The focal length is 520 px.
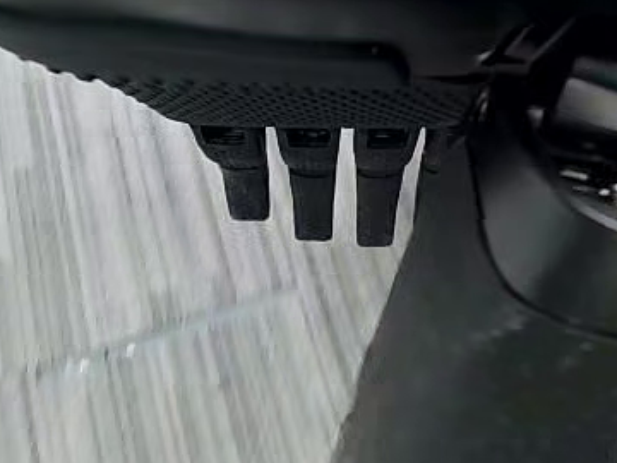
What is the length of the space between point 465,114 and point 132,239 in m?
0.61

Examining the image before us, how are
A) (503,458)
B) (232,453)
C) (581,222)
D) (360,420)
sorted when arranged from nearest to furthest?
(581,222)
(503,458)
(360,420)
(232,453)

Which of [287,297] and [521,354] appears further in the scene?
[287,297]

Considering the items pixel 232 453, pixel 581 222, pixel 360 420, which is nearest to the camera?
pixel 581 222

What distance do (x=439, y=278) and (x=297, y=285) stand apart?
52.2 cm

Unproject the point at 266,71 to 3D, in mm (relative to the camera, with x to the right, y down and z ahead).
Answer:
(-6, -21, 69)

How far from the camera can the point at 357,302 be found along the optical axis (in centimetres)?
57.8

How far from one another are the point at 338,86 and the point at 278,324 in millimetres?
531

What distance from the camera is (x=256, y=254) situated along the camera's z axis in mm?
610

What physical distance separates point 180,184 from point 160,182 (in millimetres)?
26

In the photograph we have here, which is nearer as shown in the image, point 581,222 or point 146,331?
point 581,222

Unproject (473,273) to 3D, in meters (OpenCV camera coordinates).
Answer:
(0.022, 0.006, 0.068)

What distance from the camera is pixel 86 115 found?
2.252ft

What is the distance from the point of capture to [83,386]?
0.60m

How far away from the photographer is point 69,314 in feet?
2.04

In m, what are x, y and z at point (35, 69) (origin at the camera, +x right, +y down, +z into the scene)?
(-0.358, -0.215, 0.713)

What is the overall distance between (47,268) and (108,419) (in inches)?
7.49

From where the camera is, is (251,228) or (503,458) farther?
(251,228)

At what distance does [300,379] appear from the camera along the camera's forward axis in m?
0.57

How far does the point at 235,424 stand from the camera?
0.57 metres

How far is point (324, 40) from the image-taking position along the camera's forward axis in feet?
0.20

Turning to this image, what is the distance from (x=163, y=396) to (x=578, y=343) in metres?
0.58

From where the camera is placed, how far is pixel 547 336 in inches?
2.47
